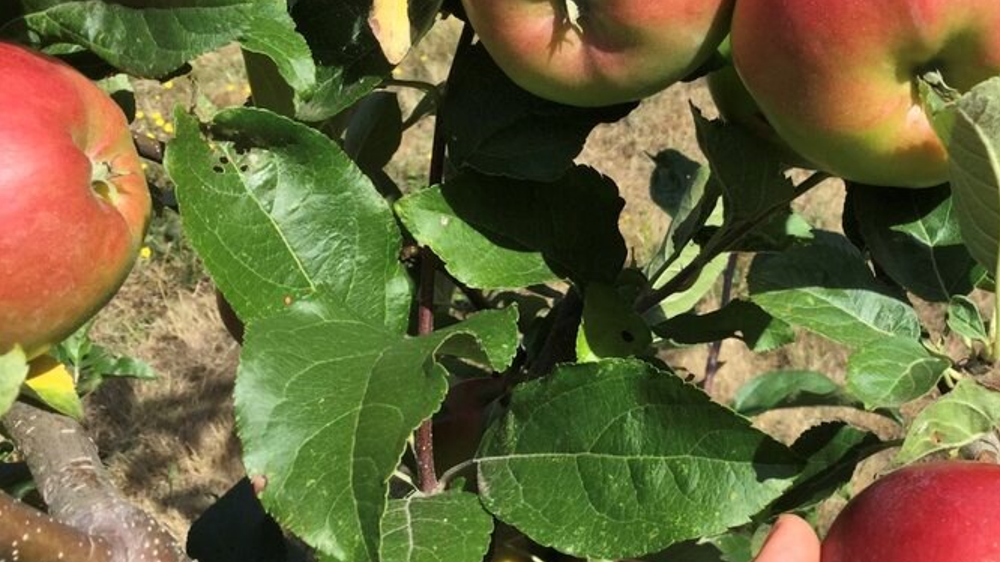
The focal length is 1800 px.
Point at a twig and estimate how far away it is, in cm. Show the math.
Position in the image: (427, 319)
Edge pixels: (422, 490), (467, 30)
Size in pixels = √((467 − 422)² + (490 − 30)²) = 462 px
Real size ≈ 12.4 cm
Depth = focal length × real size ÷ size in pixels = 1800 × 12.4 ÷ 462 = 48.3 cm
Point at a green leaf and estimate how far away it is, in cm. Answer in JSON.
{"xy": [137, 6], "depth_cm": 43.0}
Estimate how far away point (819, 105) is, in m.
0.424
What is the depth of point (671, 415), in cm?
44.2
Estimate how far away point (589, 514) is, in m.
0.444
